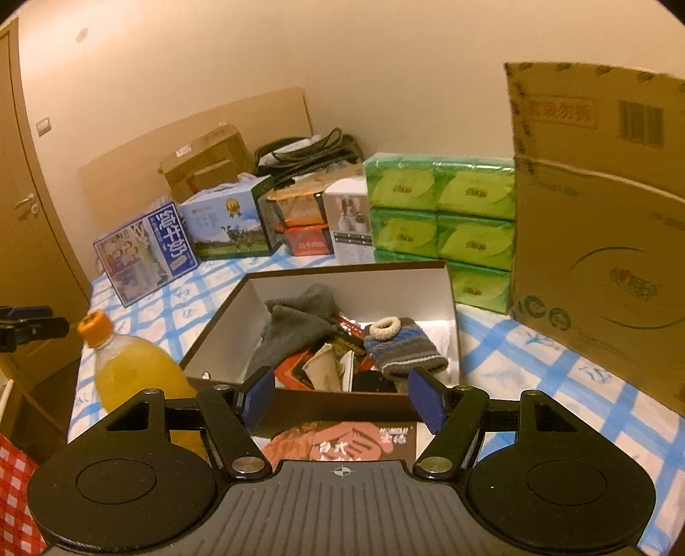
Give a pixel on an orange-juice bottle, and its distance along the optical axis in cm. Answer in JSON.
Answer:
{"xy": [128, 367], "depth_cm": 21.9}

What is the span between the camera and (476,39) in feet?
2.277

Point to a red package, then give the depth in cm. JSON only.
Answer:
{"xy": [342, 440], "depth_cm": 28.9}

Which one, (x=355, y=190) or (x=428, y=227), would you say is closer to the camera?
(x=428, y=227)

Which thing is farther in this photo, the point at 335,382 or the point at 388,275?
the point at 388,275

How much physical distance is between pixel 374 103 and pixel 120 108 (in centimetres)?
130.5

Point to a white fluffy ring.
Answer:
[382,327]

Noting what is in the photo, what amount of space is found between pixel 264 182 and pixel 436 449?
2.881 ft

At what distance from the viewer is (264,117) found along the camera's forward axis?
1.584 metres

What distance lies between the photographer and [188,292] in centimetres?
80.4

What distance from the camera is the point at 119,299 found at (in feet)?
2.643

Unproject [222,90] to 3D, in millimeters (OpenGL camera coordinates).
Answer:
(-656, 1139, -1411)

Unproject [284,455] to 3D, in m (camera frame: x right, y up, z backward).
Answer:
(-0.057, -0.157, -0.284)

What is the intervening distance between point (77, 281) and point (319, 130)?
5.489ft

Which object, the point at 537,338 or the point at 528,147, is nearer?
the point at 528,147

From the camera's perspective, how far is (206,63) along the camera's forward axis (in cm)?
129.6

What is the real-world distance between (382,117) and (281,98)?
72.5 centimetres

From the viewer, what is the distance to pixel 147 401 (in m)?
0.076

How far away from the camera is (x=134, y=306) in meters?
0.814

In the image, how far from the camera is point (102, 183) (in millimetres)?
1238
